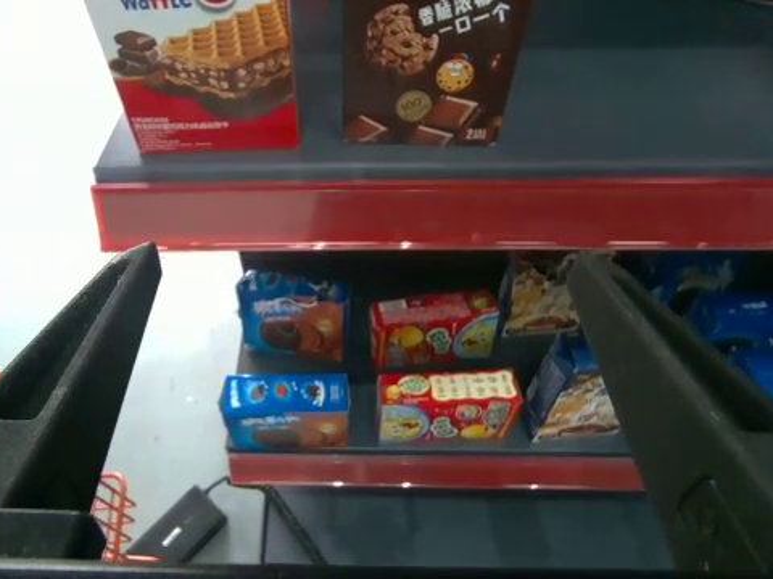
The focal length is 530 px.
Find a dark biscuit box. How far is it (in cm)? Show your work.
Pixel: (430, 49)
Edge pixels: (345, 73), (512, 73)
Size in pixels = 512 − 345 = 167 px
Actual size ≈ 8.1 cm
Distance = focal length × actual size ÷ size in pixels = 530 × 8.1 ÷ 167 = 25.7 cm
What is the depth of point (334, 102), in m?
0.313
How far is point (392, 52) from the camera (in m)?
0.246
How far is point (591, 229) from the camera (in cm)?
29.0
